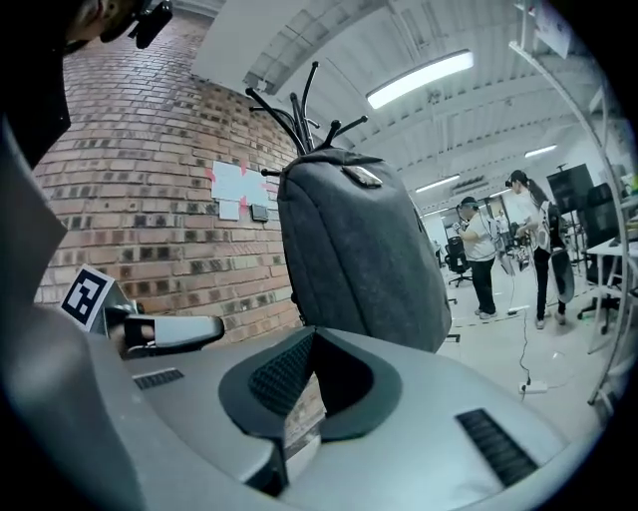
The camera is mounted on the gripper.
need distance the bag at (358,259) to point (398,132)
Use cm.
=> 261.7 centimetres
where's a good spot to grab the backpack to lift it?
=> by a strap or top handle, if reachable
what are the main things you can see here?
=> backpack, coat stand, brick wall, two people, chairs, desk
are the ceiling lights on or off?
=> the ceiling lights are on.
